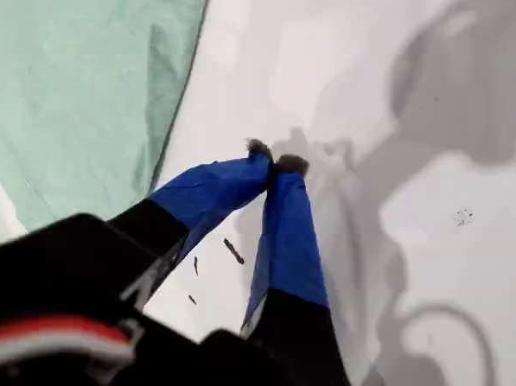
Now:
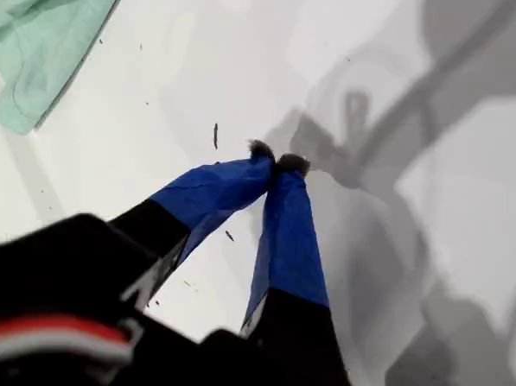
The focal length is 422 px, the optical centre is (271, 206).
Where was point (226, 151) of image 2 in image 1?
hidden
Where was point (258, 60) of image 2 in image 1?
[221, 143]
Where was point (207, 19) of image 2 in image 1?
[180, 112]
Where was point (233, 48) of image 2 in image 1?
[201, 134]
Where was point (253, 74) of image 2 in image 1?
[218, 154]
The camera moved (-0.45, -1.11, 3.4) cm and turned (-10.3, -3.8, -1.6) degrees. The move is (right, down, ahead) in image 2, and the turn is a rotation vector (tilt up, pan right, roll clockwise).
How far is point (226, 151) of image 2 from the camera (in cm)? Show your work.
In image 1: hidden, so can't triangulate
Depth ≈ 20.0 cm
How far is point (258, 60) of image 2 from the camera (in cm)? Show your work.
In image 1: (221, 143)
Lens distortion: small
Without the rotation = (221, 143) rotated by (10.3, 3.8, 1.6) degrees = (251, 62)
Shift in x = 251 − 258 = -7 px, too small to triangulate
Depth ≈ 17.7 cm
